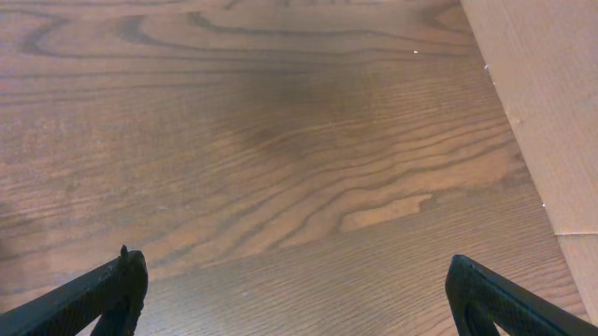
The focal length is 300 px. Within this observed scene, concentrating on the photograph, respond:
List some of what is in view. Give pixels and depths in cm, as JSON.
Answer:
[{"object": "tan board", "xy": [551, 111], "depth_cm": 36.2}]

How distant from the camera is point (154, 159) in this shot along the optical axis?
1.003 ft

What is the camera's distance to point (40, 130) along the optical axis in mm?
291

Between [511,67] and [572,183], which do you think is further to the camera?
[511,67]

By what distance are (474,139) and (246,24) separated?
32.4 centimetres

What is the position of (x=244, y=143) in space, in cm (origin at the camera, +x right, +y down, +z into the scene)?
(-5.6, -2.5, 32.9)

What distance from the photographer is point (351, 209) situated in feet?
1.10

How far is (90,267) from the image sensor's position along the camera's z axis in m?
0.27

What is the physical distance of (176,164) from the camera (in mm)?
309

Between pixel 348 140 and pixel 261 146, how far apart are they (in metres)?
0.10

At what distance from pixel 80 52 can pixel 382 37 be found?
35.7 centimetres

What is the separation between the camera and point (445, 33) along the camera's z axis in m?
0.43

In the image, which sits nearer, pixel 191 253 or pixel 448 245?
pixel 191 253

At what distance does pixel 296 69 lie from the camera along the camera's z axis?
364 mm

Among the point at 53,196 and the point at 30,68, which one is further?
the point at 30,68

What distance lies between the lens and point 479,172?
382 mm

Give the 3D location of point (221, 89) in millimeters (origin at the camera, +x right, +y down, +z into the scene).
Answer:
(-83, -87, 339)

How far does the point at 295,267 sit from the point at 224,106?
18.8cm
